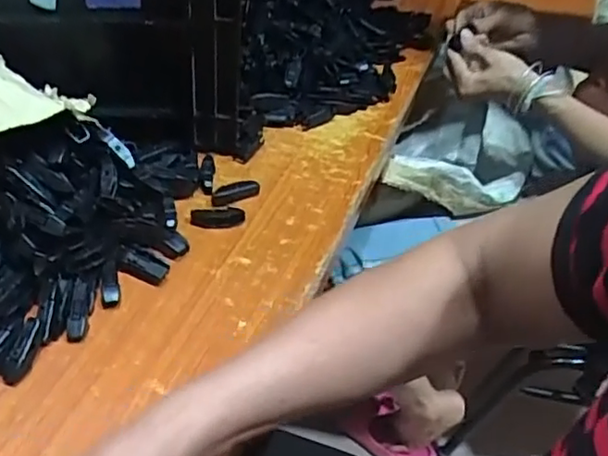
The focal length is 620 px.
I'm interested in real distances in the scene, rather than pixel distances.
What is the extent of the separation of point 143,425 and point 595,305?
0.232 m

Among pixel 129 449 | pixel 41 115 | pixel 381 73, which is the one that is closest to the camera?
pixel 129 449

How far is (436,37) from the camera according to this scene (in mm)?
939

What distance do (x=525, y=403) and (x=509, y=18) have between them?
1.974 ft

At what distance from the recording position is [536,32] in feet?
2.833

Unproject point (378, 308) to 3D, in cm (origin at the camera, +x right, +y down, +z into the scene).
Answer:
(4.3, 4.8, 37.0)

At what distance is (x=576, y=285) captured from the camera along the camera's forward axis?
30.4 cm

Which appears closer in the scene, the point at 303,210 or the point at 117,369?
the point at 117,369

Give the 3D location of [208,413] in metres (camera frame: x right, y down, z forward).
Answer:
(-0.052, 0.101, 0.326)

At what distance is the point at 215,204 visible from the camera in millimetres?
622

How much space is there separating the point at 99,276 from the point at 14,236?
82 mm

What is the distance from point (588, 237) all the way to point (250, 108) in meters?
0.484

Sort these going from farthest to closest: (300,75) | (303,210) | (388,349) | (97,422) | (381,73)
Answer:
1. (381,73)
2. (300,75)
3. (303,210)
4. (97,422)
5. (388,349)

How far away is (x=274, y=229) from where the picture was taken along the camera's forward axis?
60.3 cm

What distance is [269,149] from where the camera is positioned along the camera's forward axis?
708 millimetres

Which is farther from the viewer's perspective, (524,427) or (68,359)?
(524,427)

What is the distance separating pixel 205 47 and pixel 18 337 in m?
0.329

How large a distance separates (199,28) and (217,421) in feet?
1.318

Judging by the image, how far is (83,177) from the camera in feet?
1.865

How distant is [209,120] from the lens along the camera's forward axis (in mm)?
655

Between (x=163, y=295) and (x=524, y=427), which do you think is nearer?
(x=163, y=295)

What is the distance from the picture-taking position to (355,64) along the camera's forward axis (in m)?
0.794

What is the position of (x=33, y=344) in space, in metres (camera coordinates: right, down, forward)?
(-0.209, 0.090, 0.452)
